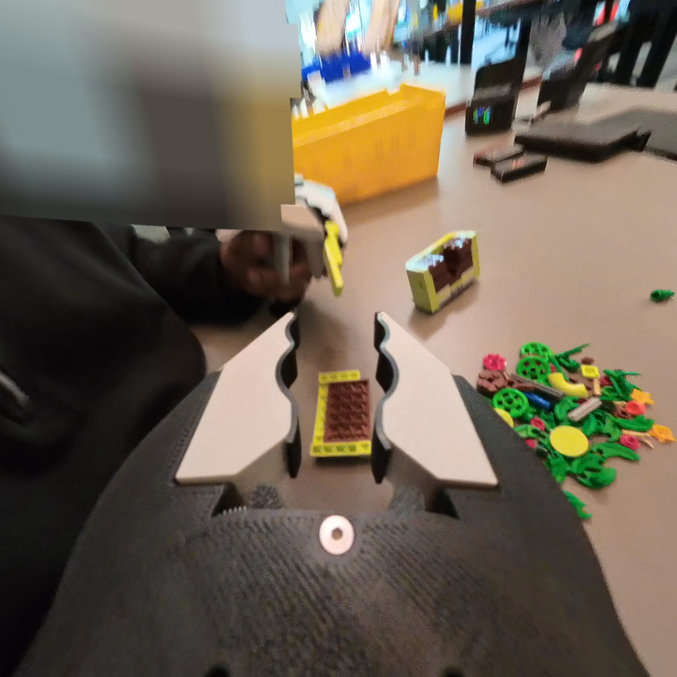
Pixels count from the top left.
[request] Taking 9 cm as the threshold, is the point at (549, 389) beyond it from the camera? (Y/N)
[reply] Y.
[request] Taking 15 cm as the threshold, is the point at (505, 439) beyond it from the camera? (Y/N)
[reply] N.
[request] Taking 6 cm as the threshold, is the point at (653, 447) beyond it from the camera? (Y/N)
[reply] Y.
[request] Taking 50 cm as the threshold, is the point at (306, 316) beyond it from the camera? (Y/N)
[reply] N.
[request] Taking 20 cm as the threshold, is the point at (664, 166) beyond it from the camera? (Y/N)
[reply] Y.
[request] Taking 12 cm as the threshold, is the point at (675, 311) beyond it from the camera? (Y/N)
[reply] Y.
